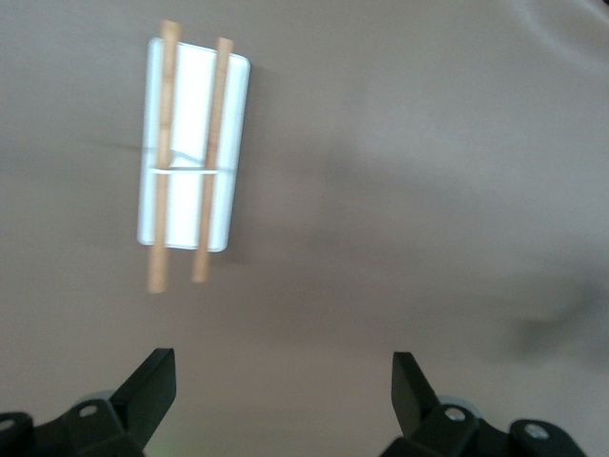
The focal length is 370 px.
What advance is still needed to bring the fingertips level with the rack at <191, 143>?
a. 0.288m b. 0.139m
a

Is the rack at <191, 143> on the gripper's right or left side?
a. right b. left
b

you need to point at the rack at <191, 143> - up or down in your camera picture?
a. up b. down
a

